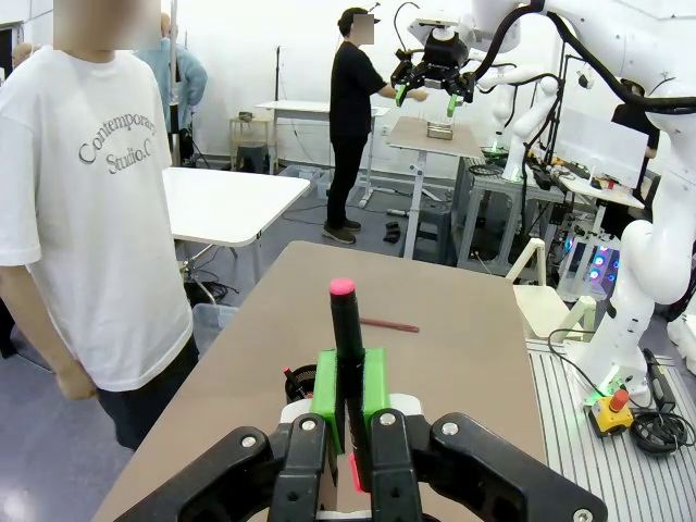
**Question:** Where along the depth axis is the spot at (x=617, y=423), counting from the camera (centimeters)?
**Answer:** That's 66.4 centimeters.

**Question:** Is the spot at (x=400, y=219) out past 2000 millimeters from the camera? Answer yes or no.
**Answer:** Yes

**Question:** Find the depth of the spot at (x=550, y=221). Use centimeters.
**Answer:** 242.9 centimeters.

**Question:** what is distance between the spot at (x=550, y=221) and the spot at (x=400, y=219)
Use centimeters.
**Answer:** It comes to 143.2 centimeters.

